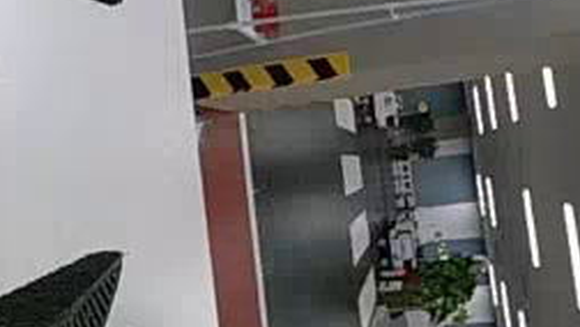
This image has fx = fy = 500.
What's the depth to the spot at 245,102? I need it in feet. -> Approximately 8.4 ft.
How much distance separates the camera from the spot at 337,206? I need it in feet. -> That's 19.3 ft.
Report the depth value at the spot at 495,240. I need it in feet. -> Depth: 26.7 ft.
depth from camera for the spot at 72,148
I need it in feet. -> Somewhere near 1.1 ft.
Depth of the spot at 127,231 from the viewer? I need it in feet. -> That's 1.3 ft.
Between the spot at 210,65 and the spot at 466,242, what's closest to the camera? -> the spot at 210,65
